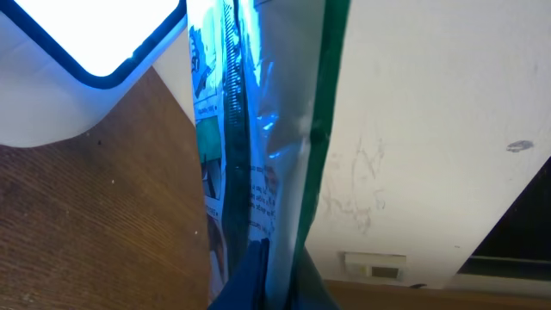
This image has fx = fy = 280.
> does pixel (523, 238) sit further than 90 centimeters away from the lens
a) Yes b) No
b
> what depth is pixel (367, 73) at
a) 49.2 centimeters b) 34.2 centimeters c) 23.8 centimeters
c
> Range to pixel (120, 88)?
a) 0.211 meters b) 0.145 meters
b
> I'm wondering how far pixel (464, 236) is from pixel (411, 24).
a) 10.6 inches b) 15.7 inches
b
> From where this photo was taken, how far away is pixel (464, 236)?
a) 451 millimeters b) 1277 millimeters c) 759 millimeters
a
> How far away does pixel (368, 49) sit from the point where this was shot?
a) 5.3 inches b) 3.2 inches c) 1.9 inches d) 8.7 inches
d
